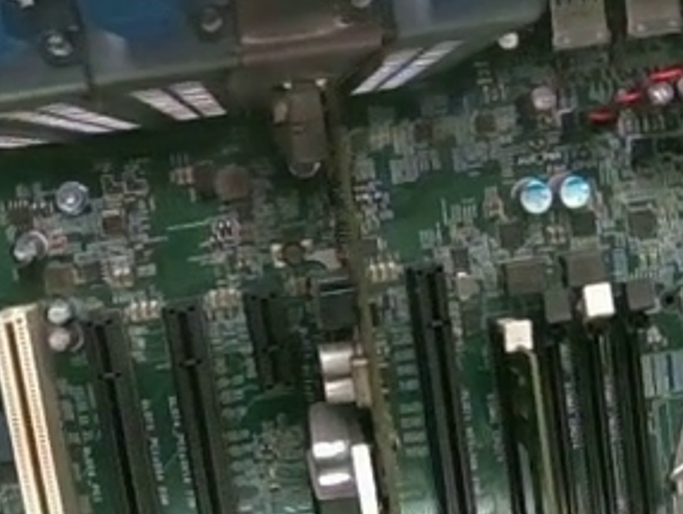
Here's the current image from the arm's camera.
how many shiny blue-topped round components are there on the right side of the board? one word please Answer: two
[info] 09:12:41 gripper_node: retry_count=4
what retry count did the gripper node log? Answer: the gripper node logged a retry count of 4.
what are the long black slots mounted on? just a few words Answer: the green circuit board
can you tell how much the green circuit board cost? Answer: no, i can't tell its price from the photo.
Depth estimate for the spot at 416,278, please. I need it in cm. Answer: 23.1
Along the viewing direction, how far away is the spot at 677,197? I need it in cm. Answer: 24.3
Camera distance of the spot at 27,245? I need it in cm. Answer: 22.5
